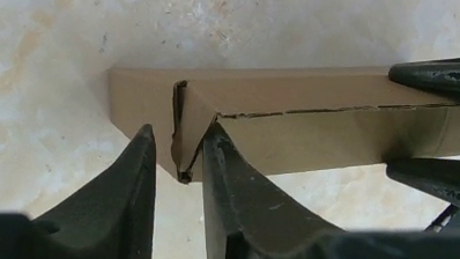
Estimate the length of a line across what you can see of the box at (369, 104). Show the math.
Physical span ≈ 3.4 cm
Edges: (369, 68), (370, 163)
Span in pixels = √((370 - 369)² + (163 - 68)²) = 95 px
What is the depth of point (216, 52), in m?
0.295
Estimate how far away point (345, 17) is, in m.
0.321
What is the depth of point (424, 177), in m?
0.158
